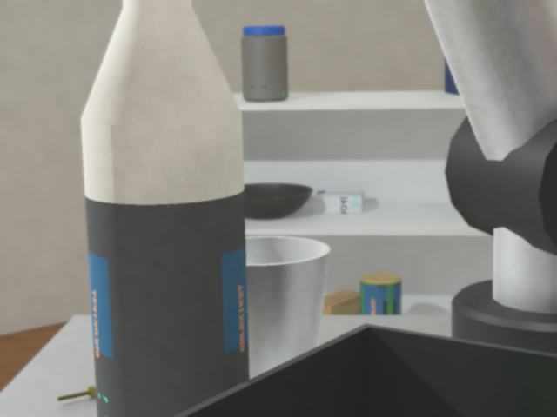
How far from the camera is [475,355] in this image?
1.716 ft

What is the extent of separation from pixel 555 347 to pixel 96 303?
317 mm

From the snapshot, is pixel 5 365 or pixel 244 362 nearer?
pixel 244 362

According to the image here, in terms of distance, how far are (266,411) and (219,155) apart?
11.7cm

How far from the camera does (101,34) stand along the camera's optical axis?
3646 mm

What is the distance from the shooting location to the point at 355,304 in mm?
2031

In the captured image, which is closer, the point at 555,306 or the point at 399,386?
the point at 399,386

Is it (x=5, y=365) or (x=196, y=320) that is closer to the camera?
(x=196, y=320)

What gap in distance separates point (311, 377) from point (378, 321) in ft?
1.068

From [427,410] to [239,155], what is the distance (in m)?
0.159

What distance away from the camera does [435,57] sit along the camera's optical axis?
459.8 centimetres

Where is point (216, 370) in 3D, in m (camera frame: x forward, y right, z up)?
(0.511, -0.029, -0.076)

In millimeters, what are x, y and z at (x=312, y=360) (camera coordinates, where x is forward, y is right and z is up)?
(513, 16, -71)

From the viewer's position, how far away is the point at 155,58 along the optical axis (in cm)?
48.9

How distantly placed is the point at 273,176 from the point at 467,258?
0.406 metres

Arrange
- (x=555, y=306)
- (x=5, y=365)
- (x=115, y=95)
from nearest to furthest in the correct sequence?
1. (x=115, y=95)
2. (x=555, y=306)
3. (x=5, y=365)

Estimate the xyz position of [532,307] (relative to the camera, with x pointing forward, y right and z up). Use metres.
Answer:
(0.721, 0.167, -0.066)

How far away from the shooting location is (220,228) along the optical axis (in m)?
0.502

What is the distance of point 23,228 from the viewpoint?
356.6cm

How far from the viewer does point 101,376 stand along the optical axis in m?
0.521

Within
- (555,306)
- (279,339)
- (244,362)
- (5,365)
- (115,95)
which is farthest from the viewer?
(5,365)

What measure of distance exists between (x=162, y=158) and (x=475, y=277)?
5.521ft

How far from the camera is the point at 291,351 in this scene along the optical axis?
630 mm
